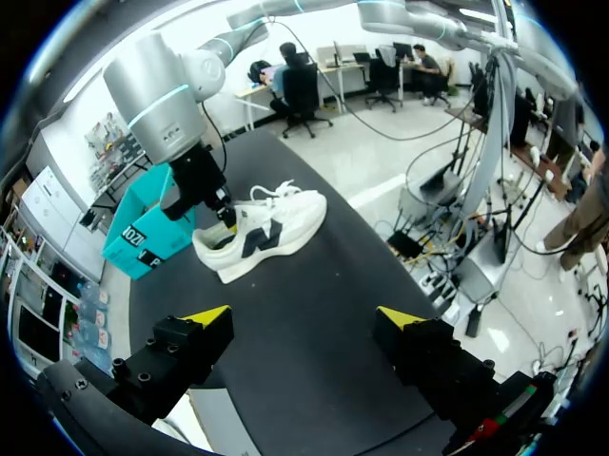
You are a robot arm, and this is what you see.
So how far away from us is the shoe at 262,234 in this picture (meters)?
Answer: Looks like 0.368 meters.
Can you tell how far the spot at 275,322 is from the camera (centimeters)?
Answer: Approximately 32.8 centimeters.
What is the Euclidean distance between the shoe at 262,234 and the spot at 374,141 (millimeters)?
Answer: Close to 2161 millimeters.
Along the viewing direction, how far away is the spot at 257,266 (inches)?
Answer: Around 16.1 inches.
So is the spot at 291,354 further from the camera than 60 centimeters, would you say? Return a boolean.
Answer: False
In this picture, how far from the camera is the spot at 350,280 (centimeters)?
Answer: The depth is 34.8 centimeters.
